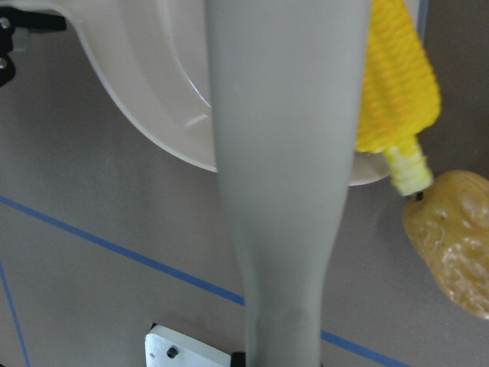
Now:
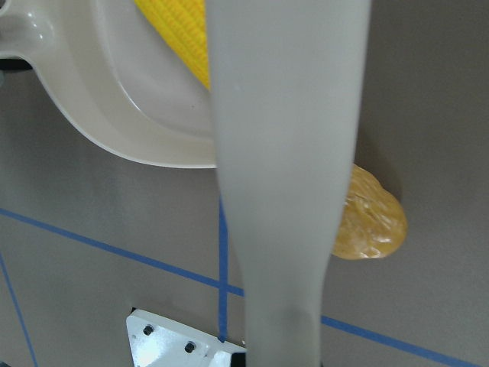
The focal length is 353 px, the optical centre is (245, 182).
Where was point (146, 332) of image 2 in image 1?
[170, 355]
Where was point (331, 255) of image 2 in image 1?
[429, 296]
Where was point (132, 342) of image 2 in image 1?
[149, 360]
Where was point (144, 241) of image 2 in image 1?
[178, 252]
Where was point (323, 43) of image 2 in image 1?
out of view
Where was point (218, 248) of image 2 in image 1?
hidden
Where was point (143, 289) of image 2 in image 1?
[168, 304]
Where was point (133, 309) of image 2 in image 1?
[153, 325]
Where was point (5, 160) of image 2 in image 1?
[9, 141]
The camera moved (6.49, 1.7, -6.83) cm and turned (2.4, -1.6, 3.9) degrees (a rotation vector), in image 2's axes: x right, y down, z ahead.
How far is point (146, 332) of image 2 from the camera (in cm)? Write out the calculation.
Match in image 1: (170, 355)
Lens distortion: small
With the camera's turn undone = (170, 355) rotated by (-2.4, 1.6, -3.9) degrees = (191, 377)
Parallax in x = 191 - 146 = 45 px
Pixels from centre = 191 - 245 = -54 px
Depth = (focal length * move right - pixels from centre * move ahead) / parallax = (353 * 6.49 - (-54) * (-6.83)) / 45 = (2290.97 - 368.82) / 45 = 1922.15 / 45 = 42.7 cm
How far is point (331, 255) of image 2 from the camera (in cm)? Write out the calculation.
Match in image 1: (429, 296)
Lens distortion: small
With the camera's turn undone = (429, 296) rotated by (-2.4, 1.6, -3.9) degrees = (453, 301)
Parallax in x = 453 - 331 = 122 px
Pixels from centre = 453 - 245 = 208 px
Depth = (focal length * move right - pixels from centre * move ahead) / parallax = (353 * 6.49 - 208 * (-6.83)) / 122 = (2290.97 - (-1420.64)) / 122 = 3711.61 / 122 = 30.4 cm
